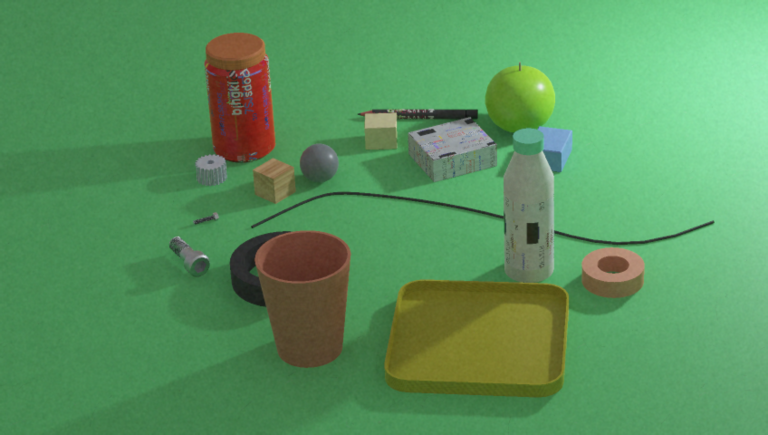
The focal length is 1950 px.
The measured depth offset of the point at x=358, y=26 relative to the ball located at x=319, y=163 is 0.35 meters.
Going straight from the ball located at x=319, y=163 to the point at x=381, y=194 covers 0.08 meters.
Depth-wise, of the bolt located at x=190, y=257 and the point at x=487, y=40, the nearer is the bolt located at x=190, y=257.
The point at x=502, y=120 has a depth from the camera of 2.18 meters.
